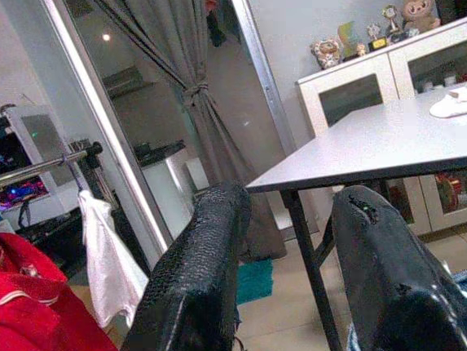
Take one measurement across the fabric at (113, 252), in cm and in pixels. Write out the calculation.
Actual size ≈ 24.5 cm
Edge pixels: (107, 203), (122, 314)
Apparent size = √((122 − 107)² + (314 − 203)²) = 112 px
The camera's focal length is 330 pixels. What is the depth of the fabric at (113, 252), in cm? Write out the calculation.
Depth = focal length × actual size ÷ apparent size = 330 × 24.5 ÷ 112 = 72.2 cm
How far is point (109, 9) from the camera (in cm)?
145.7
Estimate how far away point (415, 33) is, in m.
1.220
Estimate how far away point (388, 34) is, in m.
1.455
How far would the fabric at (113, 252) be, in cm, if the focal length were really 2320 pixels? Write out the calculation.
Depth = focal length × actual size ÷ apparent size = 2320 × 24.5 ÷ 112 = 507.5 cm
